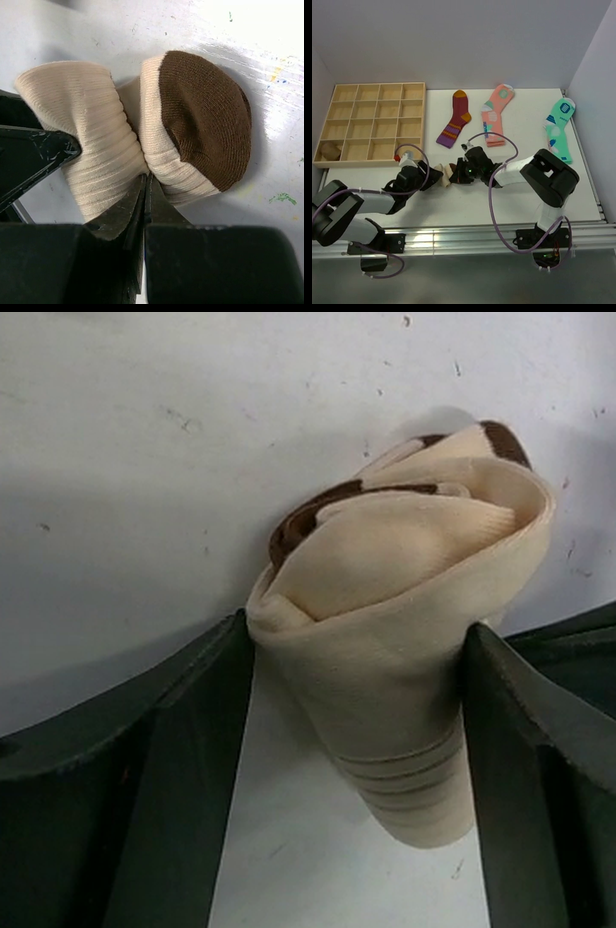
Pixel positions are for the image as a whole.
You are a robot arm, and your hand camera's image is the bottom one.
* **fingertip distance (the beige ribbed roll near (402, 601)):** 2 cm
